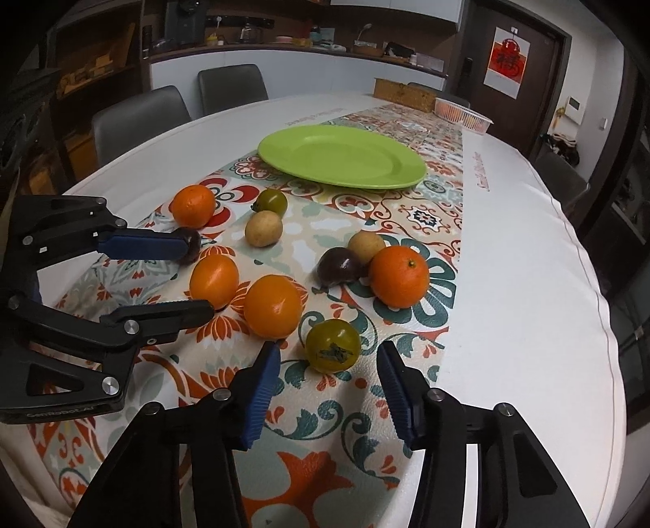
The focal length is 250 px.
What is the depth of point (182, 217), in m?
0.17
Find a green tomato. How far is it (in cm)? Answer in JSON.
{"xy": [332, 345], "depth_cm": 11.6}
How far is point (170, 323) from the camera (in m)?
0.10
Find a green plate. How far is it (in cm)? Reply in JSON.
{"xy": [346, 156], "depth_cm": 30.9}
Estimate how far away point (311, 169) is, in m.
0.26
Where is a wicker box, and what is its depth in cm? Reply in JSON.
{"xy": [389, 90], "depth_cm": 80.5}
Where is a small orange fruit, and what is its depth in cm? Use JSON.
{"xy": [398, 273], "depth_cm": 14.4}
